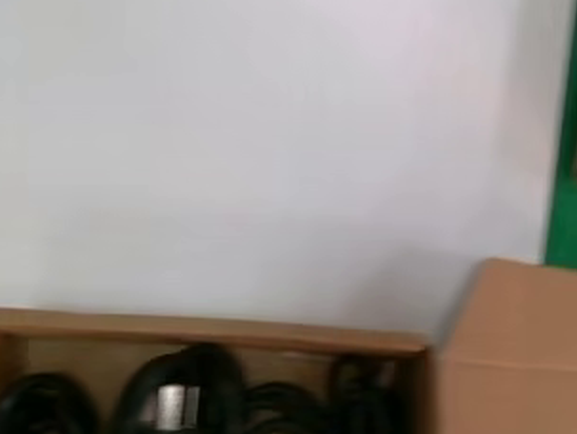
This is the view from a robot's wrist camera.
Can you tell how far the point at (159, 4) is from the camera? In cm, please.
Approximately 38.9 centimeters

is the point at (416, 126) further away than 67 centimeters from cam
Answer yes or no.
No

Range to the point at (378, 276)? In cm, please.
Approximately 36.1 centimeters

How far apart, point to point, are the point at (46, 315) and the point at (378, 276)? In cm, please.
Approximately 14.8 centimeters

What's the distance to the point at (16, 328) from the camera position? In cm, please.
Approximately 31.6 centimeters

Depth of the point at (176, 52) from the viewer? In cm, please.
Approximately 38.4 centimeters

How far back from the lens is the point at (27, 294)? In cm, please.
Approximately 35.5 centimeters

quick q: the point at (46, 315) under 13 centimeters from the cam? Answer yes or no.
No

